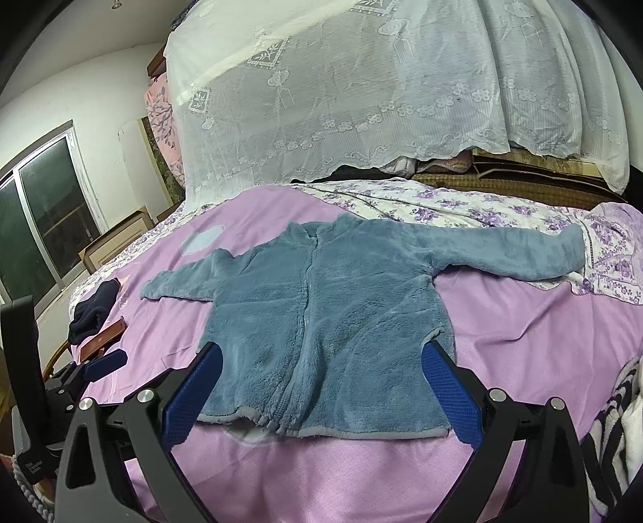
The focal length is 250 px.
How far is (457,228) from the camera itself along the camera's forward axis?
1.400 feet

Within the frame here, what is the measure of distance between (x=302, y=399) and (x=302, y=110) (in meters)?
0.888

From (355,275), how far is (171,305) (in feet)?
1.231

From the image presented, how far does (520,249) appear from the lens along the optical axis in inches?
13.08

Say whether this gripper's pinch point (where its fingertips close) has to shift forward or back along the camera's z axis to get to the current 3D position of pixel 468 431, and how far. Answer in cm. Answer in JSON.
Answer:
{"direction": "back", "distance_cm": 6.7}

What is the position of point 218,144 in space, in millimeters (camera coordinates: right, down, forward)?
(-508, -615, 1010)

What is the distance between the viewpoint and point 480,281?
0.329 meters

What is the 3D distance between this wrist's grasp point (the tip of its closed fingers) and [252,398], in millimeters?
136

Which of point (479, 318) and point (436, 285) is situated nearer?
point (479, 318)

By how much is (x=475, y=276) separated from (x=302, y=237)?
36.5 cm

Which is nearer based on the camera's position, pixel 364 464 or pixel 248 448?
pixel 364 464

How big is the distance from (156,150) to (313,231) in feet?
5.873

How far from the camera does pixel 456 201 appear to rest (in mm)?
483

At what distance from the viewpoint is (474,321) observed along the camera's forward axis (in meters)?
0.278

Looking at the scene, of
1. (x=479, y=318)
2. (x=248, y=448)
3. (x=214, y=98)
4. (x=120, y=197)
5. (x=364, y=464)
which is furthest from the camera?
(x=120, y=197)

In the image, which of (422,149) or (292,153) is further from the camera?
(292,153)

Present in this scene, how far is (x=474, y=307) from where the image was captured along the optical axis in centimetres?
29.6

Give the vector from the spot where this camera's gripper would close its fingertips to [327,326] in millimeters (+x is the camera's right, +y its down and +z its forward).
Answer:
(3, 30, 170)

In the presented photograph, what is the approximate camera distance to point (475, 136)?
48.5 cm

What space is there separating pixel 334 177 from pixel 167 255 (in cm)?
65.1

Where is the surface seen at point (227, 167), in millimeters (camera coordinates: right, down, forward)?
(-470, -509, 1075)

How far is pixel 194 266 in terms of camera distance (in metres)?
0.541

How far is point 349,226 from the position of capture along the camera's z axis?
0.528 meters

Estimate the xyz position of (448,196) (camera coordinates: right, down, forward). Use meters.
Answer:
(0.289, -0.176, 0.510)

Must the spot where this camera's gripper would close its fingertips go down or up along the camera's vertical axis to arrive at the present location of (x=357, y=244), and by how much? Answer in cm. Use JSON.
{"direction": "up", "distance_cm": 8.9}

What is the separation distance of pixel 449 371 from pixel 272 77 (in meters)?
1.010

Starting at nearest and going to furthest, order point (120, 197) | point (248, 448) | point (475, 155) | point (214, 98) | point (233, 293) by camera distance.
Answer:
1. point (248, 448)
2. point (233, 293)
3. point (475, 155)
4. point (214, 98)
5. point (120, 197)
